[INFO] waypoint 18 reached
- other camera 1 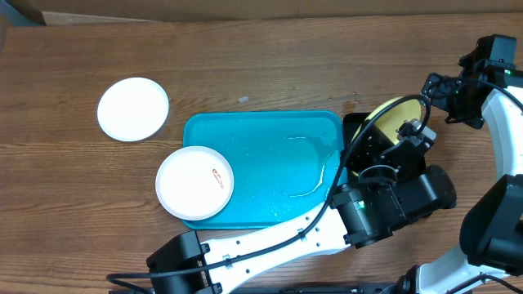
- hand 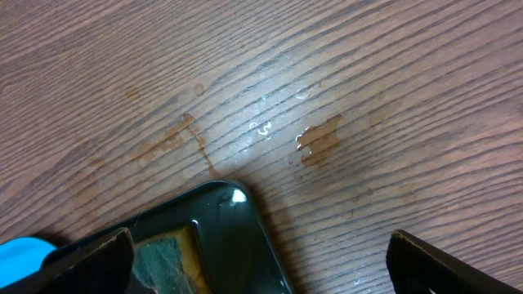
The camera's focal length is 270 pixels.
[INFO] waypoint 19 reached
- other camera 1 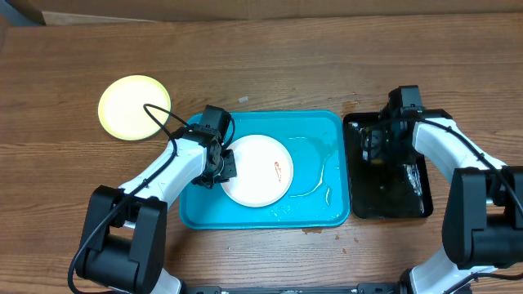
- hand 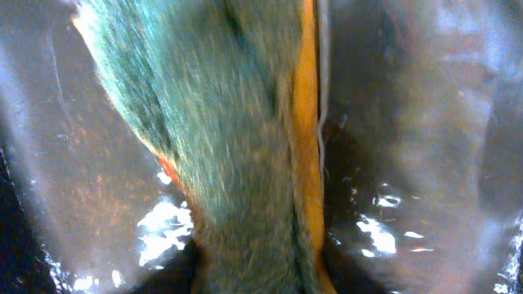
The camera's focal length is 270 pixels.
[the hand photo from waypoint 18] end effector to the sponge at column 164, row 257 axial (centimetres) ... 8
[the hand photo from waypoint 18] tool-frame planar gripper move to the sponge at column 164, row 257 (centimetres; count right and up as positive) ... [-7, -9]
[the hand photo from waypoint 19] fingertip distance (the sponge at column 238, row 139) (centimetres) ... 5
